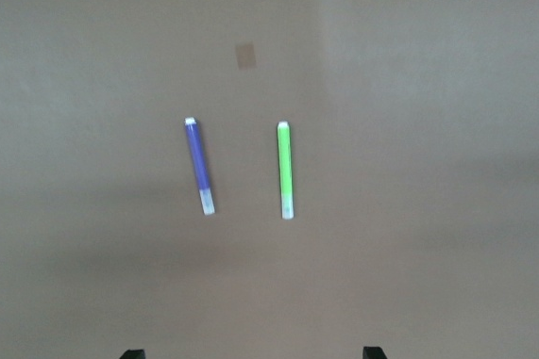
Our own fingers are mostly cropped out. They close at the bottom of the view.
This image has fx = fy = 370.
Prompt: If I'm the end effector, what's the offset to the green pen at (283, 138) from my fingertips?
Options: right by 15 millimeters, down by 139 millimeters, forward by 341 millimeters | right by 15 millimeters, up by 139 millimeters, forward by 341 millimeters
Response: right by 15 millimeters, up by 139 millimeters, forward by 341 millimeters

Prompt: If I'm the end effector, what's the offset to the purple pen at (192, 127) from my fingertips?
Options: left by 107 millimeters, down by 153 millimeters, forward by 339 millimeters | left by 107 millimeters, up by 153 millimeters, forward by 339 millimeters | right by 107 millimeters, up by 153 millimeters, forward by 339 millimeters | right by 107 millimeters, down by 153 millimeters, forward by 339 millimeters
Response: left by 107 millimeters, up by 153 millimeters, forward by 339 millimeters

